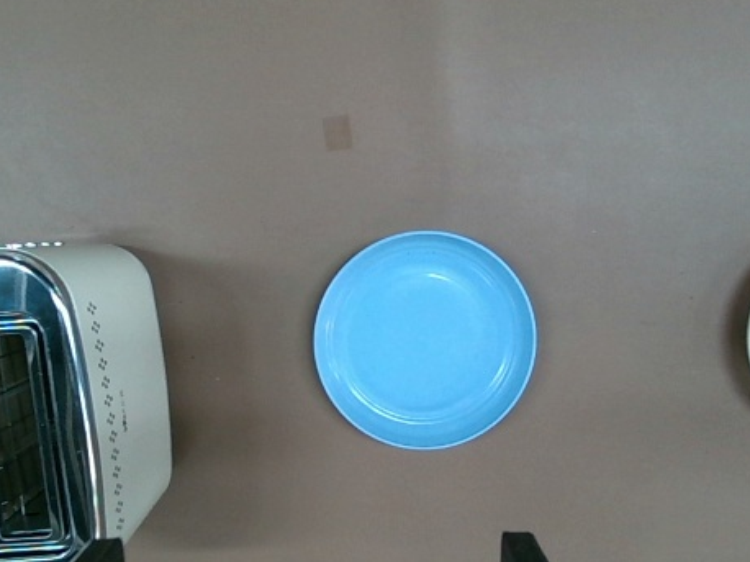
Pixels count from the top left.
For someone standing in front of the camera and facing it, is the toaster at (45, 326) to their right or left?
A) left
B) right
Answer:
B) right
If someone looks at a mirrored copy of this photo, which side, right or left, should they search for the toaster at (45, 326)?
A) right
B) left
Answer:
A) right
